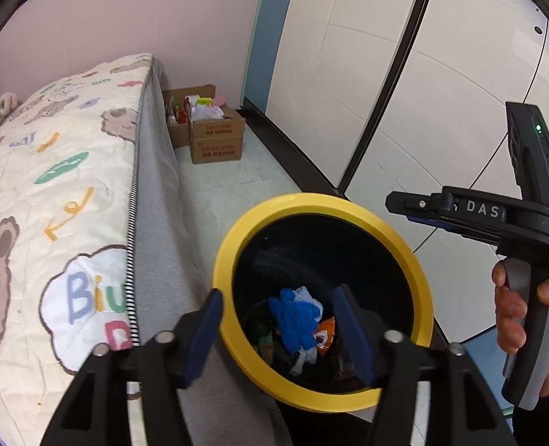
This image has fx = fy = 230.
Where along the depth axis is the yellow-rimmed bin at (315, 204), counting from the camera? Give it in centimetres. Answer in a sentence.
Judging by eye, the yellow-rimmed bin at (315, 204) is 31.8 centimetres from the camera.
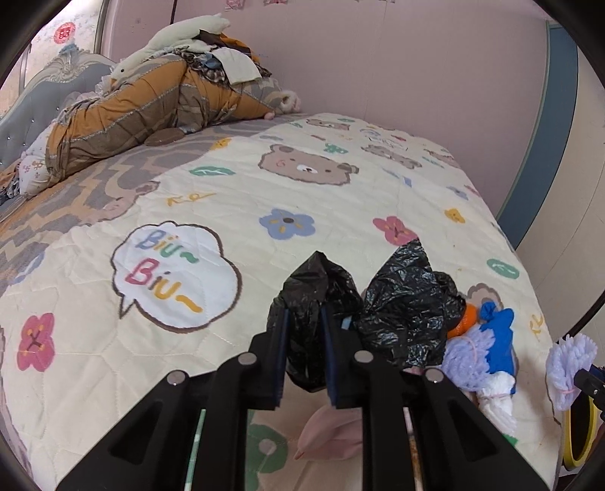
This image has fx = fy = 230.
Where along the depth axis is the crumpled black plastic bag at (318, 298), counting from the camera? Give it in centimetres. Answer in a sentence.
Judging by eye, the crumpled black plastic bag at (318, 298) is 12.0 centimetres from the camera.
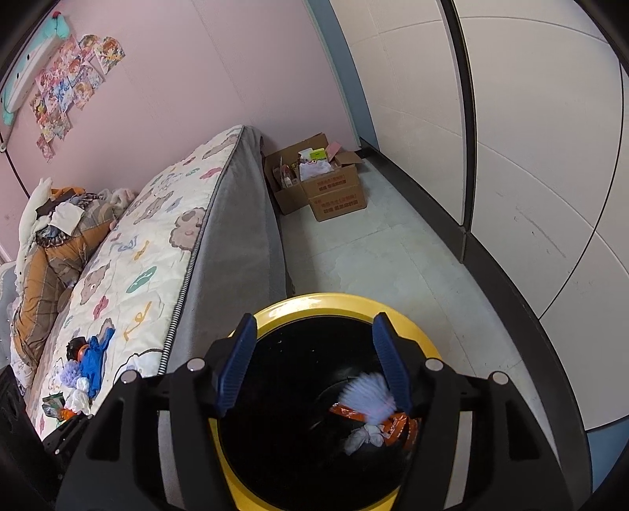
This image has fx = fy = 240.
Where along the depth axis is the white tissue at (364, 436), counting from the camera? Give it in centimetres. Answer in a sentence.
Judging by eye, the white tissue at (364, 436) is 32.5 centimetres from the camera.
